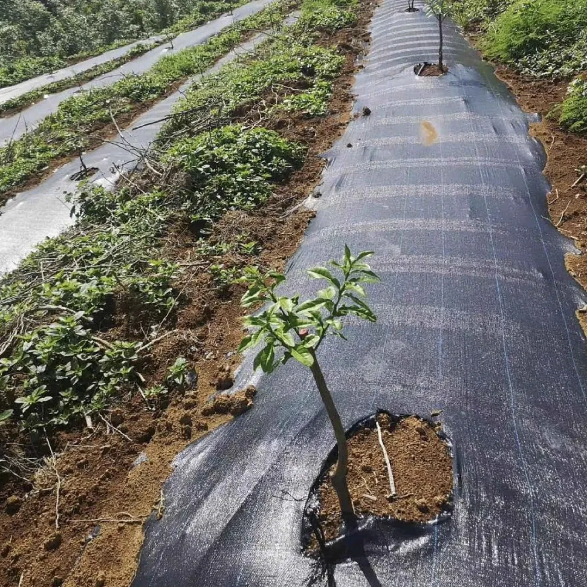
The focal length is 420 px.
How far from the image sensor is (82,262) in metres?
4.13

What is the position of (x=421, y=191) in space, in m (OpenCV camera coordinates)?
(1.21, -0.96, 3.94)

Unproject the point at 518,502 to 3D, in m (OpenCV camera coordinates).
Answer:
(0.96, 0.89, 1.78)

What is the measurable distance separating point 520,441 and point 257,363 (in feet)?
4.90

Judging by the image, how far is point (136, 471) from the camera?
7.90 ft

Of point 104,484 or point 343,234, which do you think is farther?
point 343,234

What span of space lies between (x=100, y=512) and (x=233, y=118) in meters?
5.63

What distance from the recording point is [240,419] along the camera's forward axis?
97.3 inches

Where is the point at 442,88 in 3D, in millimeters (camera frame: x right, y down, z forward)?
(2049, -2812, 5695)

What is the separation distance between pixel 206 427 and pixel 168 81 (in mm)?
9442

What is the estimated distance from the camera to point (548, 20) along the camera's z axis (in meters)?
7.02

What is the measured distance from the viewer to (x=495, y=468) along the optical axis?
1.90 m

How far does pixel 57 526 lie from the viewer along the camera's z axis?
224 centimetres

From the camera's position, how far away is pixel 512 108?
5.26m

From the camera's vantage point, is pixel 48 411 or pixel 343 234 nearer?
pixel 48 411

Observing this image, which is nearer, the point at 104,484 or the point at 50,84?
the point at 104,484

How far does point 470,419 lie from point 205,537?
1.41 metres

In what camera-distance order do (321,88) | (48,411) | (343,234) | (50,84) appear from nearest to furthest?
1. (48,411)
2. (343,234)
3. (321,88)
4. (50,84)

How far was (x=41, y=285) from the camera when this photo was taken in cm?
375

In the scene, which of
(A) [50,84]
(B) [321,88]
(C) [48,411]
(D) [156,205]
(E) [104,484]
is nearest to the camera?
(E) [104,484]

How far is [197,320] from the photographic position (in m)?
3.40

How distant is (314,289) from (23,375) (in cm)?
225

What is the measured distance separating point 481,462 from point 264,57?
9.86 metres
